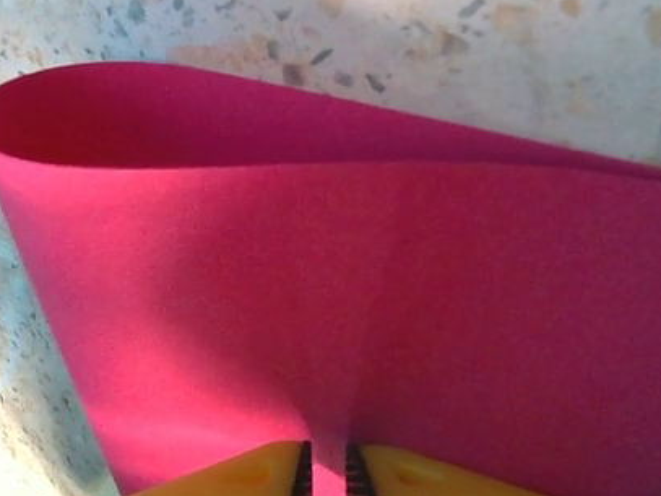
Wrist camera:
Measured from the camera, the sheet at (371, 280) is 3 inches away.
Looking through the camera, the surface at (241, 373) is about 4 inches away.
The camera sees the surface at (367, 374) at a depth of 3 inches.
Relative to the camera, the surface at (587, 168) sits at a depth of 2 inches.
